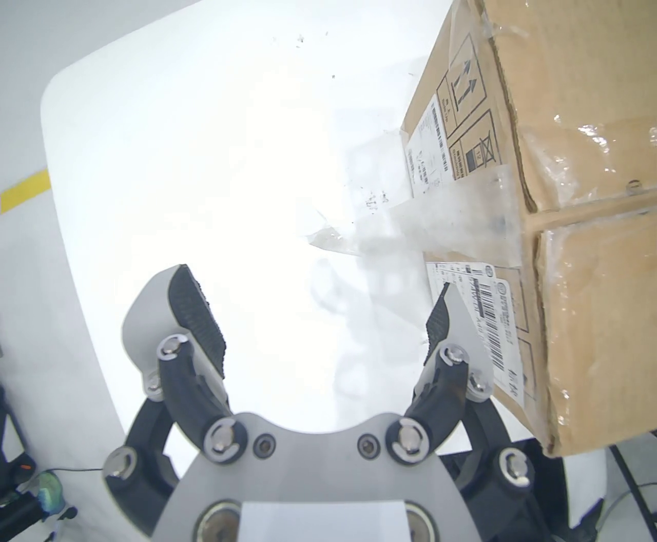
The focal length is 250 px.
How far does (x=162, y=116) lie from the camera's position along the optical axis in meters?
0.279

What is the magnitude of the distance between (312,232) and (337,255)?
0.124 feet

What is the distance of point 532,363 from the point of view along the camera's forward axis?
117 millimetres

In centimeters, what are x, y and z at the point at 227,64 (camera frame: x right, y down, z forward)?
(-10.6, -23.7, 26.5)

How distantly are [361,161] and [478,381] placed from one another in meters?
0.240

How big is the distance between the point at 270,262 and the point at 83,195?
0.870 ft

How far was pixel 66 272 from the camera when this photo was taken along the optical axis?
1.026 m

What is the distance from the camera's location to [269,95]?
264 millimetres

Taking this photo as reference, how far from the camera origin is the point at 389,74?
24.9cm

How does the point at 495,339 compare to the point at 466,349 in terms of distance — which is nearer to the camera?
the point at 466,349

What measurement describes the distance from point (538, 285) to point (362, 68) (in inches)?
10.72

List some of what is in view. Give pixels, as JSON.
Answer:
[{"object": "box", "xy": [590, 154]}]

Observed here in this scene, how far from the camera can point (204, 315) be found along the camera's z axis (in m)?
0.102

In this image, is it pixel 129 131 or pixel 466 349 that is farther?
pixel 129 131

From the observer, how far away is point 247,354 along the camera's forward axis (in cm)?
29.8

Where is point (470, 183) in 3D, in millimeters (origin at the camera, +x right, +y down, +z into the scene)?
(86, -51, 137)

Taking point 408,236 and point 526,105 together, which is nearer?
point 526,105

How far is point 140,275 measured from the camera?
0.302 meters
